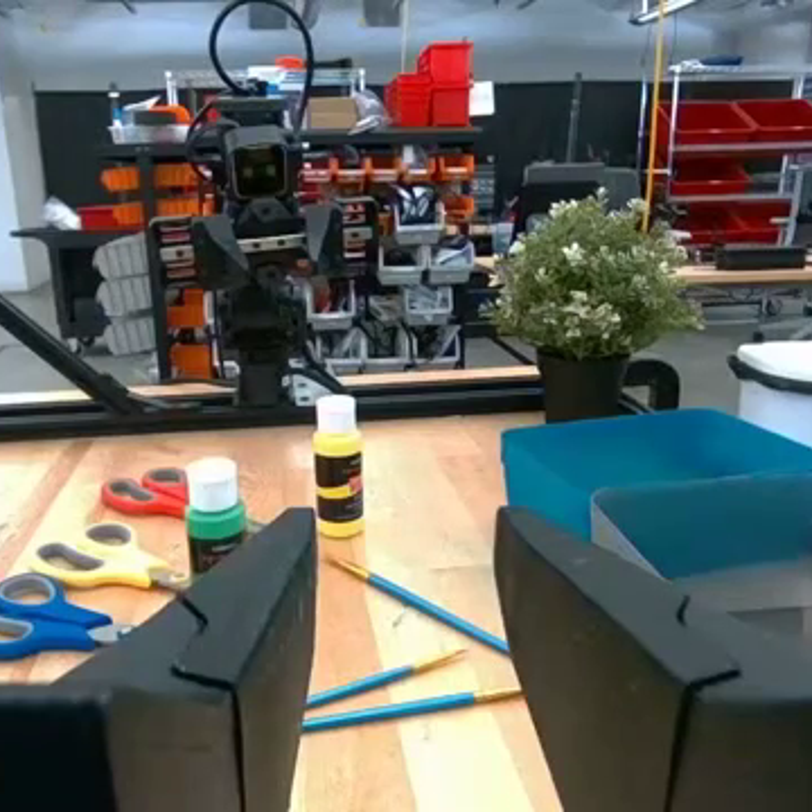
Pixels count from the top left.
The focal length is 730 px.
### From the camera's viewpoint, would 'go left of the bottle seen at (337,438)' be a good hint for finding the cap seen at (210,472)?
Yes.

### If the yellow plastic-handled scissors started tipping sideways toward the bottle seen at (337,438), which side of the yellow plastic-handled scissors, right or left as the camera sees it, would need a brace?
Right.

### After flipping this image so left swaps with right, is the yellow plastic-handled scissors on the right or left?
Right.

